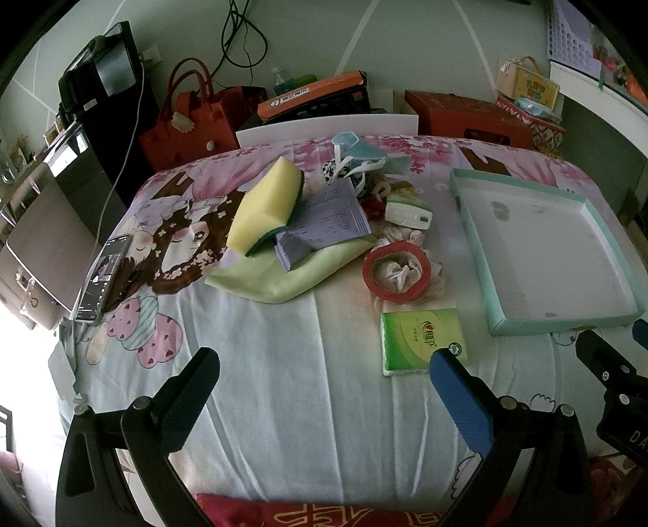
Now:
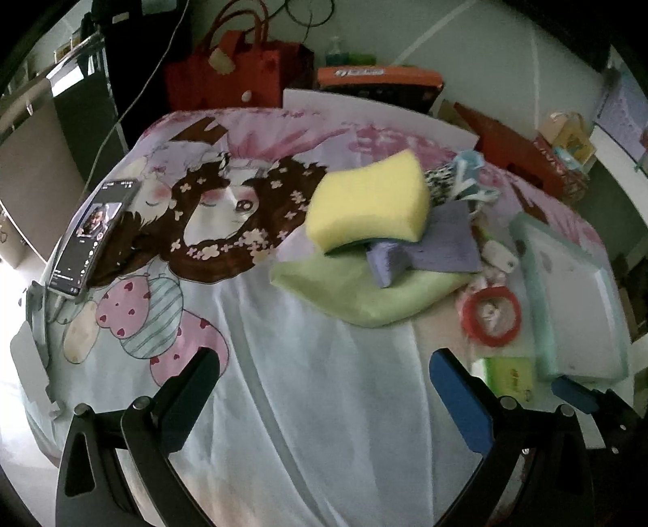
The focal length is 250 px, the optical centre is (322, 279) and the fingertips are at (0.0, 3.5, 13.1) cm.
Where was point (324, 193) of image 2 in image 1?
[239, 211]
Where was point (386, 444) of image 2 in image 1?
[286, 399]
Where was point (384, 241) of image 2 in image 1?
[276, 233]
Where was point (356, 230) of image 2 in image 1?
[253, 231]
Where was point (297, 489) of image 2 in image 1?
[219, 439]
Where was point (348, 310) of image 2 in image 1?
[258, 293]
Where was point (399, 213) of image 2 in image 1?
[261, 207]
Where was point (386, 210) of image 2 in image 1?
[256, 209]
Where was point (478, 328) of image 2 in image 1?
[379, 287]
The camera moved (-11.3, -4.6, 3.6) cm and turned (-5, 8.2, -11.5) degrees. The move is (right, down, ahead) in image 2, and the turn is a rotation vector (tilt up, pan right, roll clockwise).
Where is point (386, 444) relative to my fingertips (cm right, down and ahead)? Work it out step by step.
Match in image 1: (286, 399)
Lens distortion: too large to triangulate
Depth ≈ 14.0 cm
Right of the camera ≈ 4.3 cm
Down from the camera ≈ 11.3 cm
Offset = (right, down, depth) - fingertips = (4.3, 11.3, 14.0) - (0.0, 3.5, 13.1) = (4.3, 7.8, 0.9) cm
Between the fingers? no
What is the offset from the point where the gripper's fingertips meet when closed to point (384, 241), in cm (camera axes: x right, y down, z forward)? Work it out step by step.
Match in image 1: (276, 233)
Lens distortion: small
Corrected for the turn = (276, 233) rotated by (5, -8.2, 11.5) degrees = (250, 196)
Disparity in x = 250 - 384 = -134 px
Pixels from centre = 250 - 322 = -72 px
Depth = (focal length · move right - pixels from centre · move ahead) / disparity = (250 · (-11.3) - (-72) · 3.6) / (-134) = (-2825 - (-259.2)) / (-134) = -2565.8 / (-134) = 19.1 cm
Right of the camera ≈ 4.9 cm
Down from the camera ≈ -2.9 cm
Offset = (right, down, depth) - fingertips = (4.9, -2.9, 19.1) - (0.0, 3.5, 13.1) = (4.9, -6.4, 6.0) cm
Between the fingers? no
